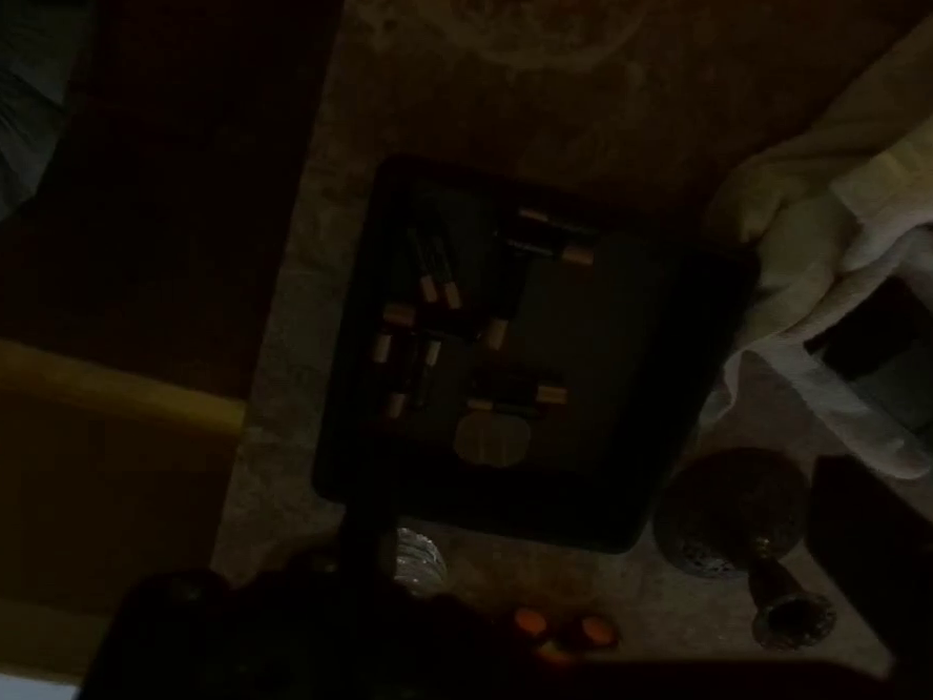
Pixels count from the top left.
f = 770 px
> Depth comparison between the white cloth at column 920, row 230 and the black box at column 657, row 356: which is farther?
the black box
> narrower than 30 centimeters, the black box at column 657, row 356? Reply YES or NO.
YES
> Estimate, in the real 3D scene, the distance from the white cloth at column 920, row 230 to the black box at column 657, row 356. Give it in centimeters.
12.9 centimeters
